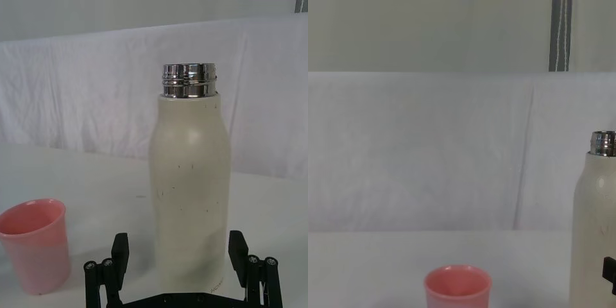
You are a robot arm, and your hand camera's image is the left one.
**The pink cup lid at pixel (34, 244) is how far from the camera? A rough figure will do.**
Approx. 25 centimeters

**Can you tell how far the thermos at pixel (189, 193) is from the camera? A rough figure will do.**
Approx. 17 centimeters

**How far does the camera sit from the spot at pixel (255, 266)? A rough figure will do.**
Approx. 14 centimeters

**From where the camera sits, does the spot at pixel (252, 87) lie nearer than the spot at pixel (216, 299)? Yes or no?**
No

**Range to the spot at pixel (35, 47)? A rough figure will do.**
Approx. 76 centimeters

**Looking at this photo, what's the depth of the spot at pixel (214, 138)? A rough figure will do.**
Approx. 16 centimeters

